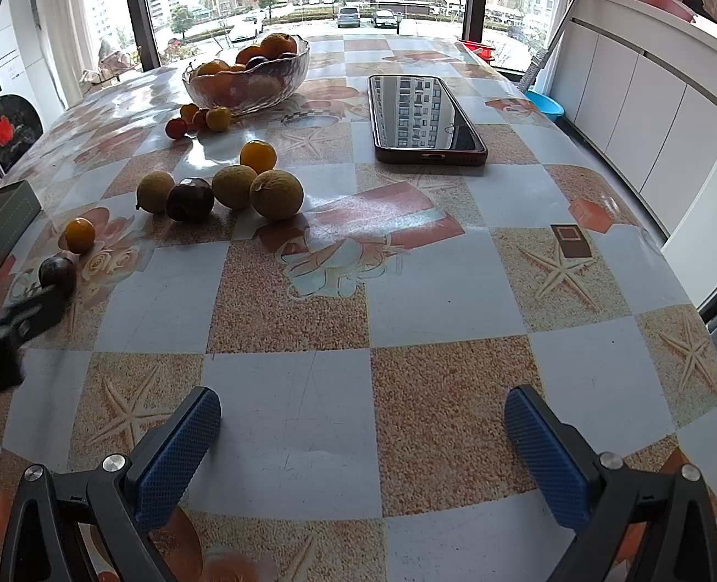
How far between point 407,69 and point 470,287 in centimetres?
31.7

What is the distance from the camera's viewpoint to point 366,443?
105 mm

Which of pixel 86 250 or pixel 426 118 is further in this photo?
pixel 426 118

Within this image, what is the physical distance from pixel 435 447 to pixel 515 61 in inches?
90.44

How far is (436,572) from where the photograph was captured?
3.00 inches

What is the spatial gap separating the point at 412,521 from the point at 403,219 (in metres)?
0.14

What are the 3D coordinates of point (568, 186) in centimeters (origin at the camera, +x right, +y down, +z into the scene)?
(14.1, -7.0, 18.8)

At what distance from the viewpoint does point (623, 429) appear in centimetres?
9.7

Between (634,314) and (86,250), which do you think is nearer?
(634,314)

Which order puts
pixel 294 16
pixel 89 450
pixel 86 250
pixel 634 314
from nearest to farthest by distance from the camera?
pixel 89 450 → pixel 634 314 → pixel 86 250 → pixel 294 16

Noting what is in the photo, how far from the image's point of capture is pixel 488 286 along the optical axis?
0.14m

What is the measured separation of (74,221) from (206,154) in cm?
11.1

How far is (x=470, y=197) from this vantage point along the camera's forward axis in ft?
0.59

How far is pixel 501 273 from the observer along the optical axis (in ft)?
0.48

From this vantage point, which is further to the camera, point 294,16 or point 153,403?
point 294,16

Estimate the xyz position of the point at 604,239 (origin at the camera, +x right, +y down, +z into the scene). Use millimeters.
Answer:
(143, -30, 158)

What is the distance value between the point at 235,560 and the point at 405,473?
65 mm

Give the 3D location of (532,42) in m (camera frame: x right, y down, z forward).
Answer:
(1.006, -1.453, 1.377)

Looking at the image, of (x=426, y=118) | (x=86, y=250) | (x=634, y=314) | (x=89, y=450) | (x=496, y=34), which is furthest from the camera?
(x=496, y=34)

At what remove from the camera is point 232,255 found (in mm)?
157

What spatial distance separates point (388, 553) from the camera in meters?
0.08

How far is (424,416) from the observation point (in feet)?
0.36

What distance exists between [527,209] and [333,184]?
0.372ft
